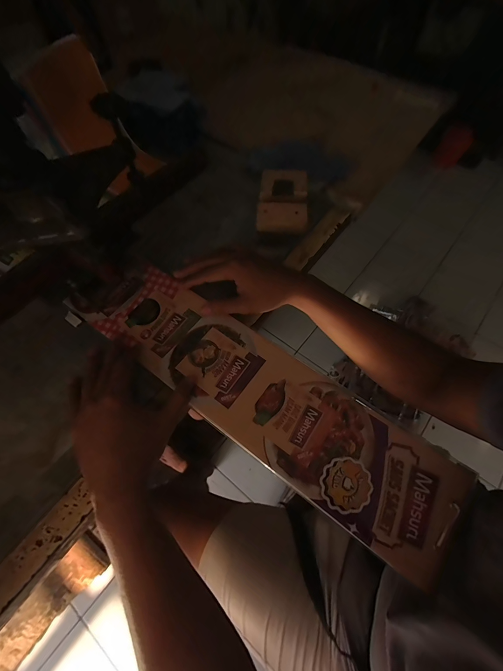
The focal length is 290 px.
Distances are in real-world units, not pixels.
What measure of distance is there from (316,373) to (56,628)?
1.306m

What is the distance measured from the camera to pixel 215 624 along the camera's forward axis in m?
0.297

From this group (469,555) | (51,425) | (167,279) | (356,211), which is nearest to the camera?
(469,555)

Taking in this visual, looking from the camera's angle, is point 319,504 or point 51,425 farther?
point 51,425

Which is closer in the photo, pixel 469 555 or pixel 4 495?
pixel 469 555

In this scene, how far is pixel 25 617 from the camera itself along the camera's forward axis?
0.949m

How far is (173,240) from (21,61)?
1.084 ft

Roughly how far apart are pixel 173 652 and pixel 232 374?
0.854 feet

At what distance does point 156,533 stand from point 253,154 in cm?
63.9

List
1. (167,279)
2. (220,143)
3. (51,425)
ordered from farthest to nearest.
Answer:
1. (220,143)
2. (167,279)
3. (51,425)

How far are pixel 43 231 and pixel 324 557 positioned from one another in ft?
1.857

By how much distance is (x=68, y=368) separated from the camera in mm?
384

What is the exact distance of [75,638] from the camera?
3.194ft

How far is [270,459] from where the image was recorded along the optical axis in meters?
0.329

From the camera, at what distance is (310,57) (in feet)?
2.447

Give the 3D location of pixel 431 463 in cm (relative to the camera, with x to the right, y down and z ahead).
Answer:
(20.0, 14.2, 32.6)

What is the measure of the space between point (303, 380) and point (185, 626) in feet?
0.879

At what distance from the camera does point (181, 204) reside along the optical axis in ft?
1.814

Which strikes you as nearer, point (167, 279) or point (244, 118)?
point (167, 279)

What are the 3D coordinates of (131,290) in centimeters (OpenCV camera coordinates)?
(-17.8, -6.6, 44.0)

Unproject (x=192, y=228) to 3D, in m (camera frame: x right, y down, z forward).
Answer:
(-0.102, -0.183, 0.509)

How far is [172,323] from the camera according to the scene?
410 mm

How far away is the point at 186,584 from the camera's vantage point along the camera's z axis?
0.299 meters
